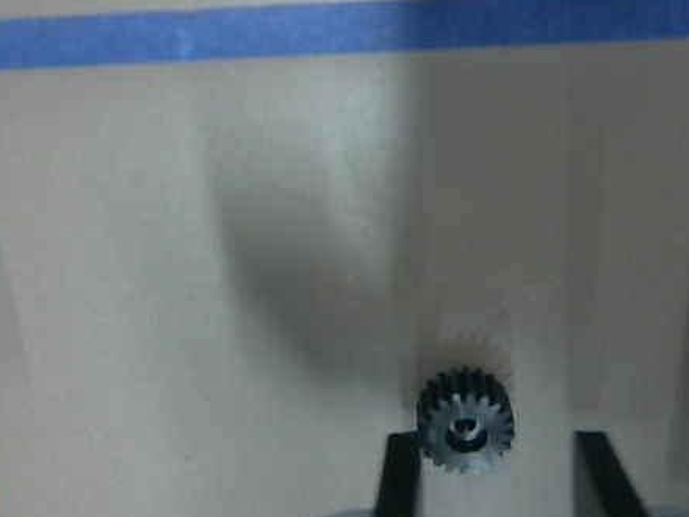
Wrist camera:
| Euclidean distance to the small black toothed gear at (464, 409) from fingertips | 0.018 meters |
